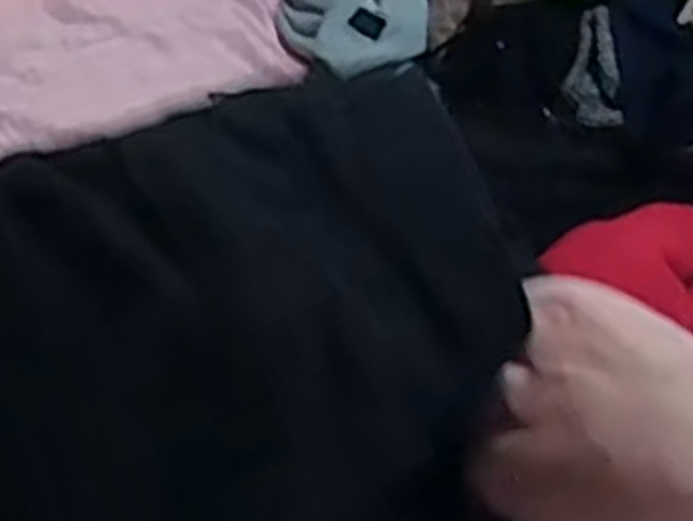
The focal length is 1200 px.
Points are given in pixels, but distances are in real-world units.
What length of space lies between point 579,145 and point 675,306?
0.615ft

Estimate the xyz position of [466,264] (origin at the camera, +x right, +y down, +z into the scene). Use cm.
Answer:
(3.1, 0.1, 31.2)

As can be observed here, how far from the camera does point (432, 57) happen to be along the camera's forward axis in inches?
53.37

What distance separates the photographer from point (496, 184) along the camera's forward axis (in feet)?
3.967

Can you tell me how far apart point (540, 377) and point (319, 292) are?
65 mm

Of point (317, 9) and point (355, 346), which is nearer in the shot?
point (355, 346)

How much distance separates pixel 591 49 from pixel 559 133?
0.391ft

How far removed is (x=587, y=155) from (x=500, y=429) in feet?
2.928

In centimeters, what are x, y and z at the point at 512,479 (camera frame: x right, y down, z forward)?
(4.6, 6.1, 33.2)

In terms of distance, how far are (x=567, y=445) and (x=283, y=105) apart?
0.383ft

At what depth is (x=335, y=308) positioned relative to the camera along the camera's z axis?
1.043 feet

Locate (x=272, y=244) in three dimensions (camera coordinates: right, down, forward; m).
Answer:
(-0.019, -0.004, 0.318)

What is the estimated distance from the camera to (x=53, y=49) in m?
1.450

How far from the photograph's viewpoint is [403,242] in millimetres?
314

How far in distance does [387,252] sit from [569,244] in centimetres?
89.0

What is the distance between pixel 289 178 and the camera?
1.043 feet

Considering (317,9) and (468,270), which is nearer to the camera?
(468,270)

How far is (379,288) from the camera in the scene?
1.036 feet

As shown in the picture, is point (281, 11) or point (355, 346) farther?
point (281, 11)

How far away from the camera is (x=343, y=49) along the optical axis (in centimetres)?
137.2

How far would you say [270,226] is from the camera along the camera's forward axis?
318 millimetres
